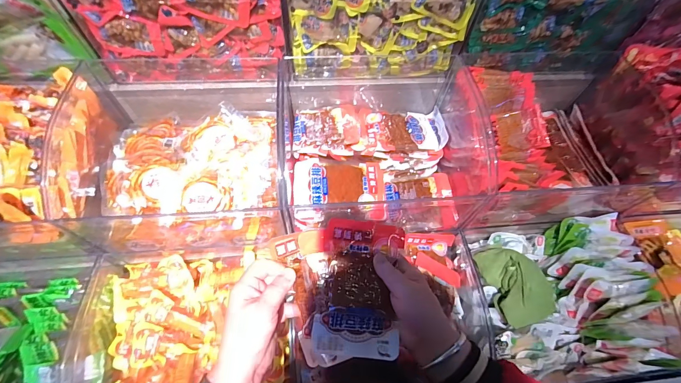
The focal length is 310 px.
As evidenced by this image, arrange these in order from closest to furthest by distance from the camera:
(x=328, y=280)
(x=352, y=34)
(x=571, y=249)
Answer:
(x=328, y=280) → (x=352, y=34) → (x=571, y=249)

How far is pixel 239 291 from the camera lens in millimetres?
313

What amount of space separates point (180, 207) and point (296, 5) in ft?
1.131

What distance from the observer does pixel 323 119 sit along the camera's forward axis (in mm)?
574

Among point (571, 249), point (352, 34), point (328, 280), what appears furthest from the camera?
point (571, 249)

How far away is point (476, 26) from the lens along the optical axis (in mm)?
494

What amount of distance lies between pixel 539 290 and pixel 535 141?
240mm

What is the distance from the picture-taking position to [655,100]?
488mm

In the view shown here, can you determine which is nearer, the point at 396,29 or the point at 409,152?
the point at 396,29

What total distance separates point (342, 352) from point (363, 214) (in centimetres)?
20.4

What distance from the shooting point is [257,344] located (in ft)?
0.970

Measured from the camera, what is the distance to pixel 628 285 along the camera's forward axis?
477 mm

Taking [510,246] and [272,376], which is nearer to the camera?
[272,376]

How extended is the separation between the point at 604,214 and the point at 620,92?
0.729ft

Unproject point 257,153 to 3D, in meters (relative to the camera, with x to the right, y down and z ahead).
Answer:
(-0.140, -0.064, 0.519)

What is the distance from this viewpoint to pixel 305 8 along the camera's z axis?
1.461ft

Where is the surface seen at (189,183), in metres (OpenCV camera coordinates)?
(-0.229, -0.012, 0.468)

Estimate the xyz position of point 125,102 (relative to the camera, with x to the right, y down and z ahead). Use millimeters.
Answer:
(-388, -160, 554)

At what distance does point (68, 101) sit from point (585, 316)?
871 millimetres

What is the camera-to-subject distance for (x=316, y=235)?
35.1cm

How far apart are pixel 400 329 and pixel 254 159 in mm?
337

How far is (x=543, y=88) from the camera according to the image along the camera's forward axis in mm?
625

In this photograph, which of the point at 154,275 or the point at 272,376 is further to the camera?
the point at 154,275
